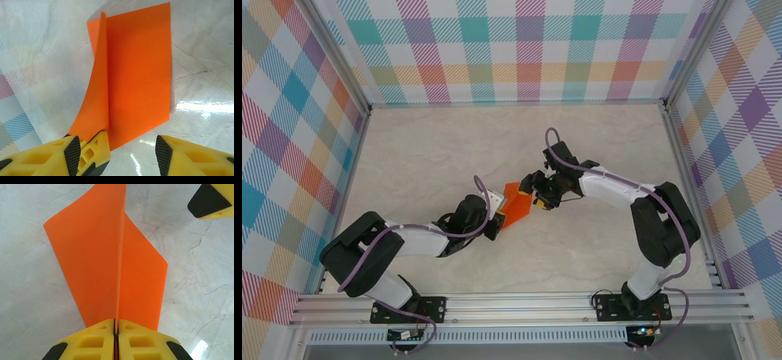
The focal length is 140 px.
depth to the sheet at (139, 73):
14.0 cm
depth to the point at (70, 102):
27.2 cm
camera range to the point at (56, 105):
32.3 cm
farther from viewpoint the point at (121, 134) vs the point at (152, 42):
the point at (121, 134)
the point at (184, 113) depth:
13.3 cm
